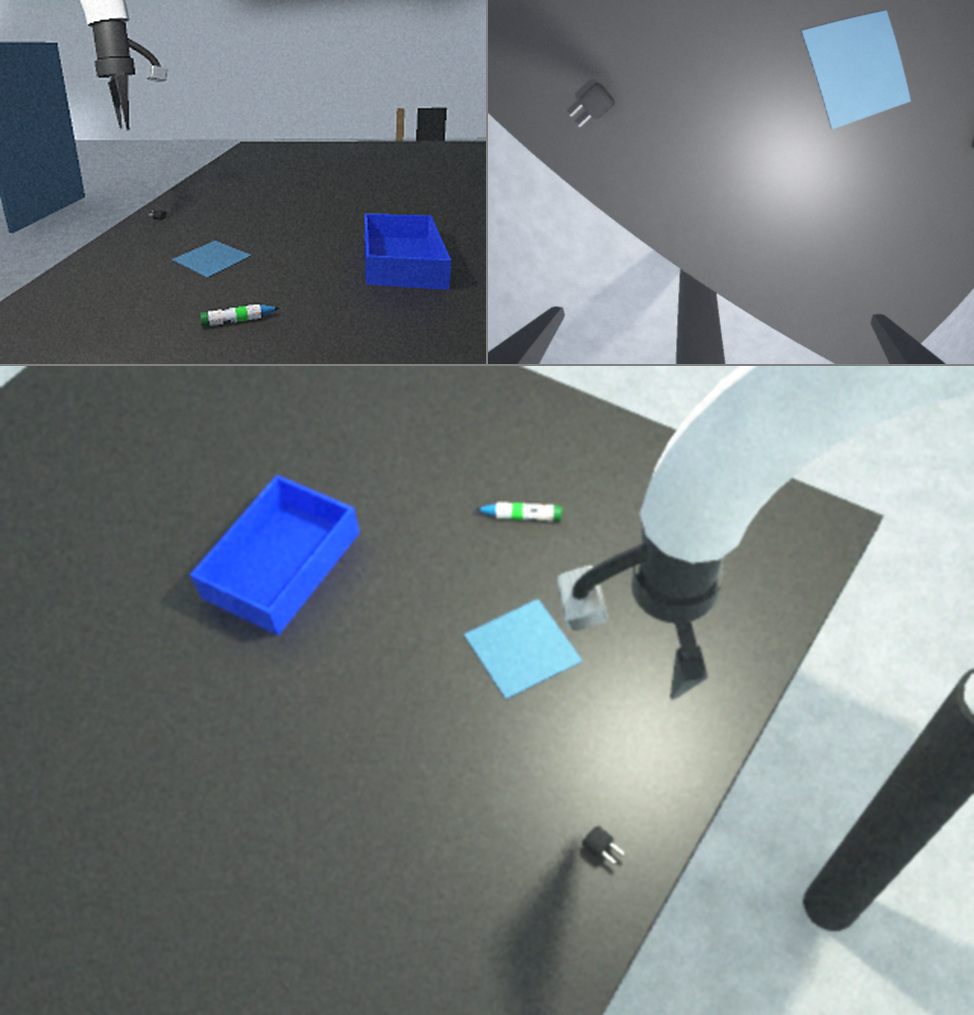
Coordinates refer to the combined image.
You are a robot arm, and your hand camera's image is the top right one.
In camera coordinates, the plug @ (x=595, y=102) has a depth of 26.6 cm.
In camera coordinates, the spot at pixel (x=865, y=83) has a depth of 30.3 cm.
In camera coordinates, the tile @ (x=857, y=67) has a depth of 29.8 cm.
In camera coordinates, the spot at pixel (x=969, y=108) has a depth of 32.6 cm.
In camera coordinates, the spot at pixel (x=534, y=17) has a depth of 25.2 cm.
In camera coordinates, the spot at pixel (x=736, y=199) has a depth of 32.5 cm.
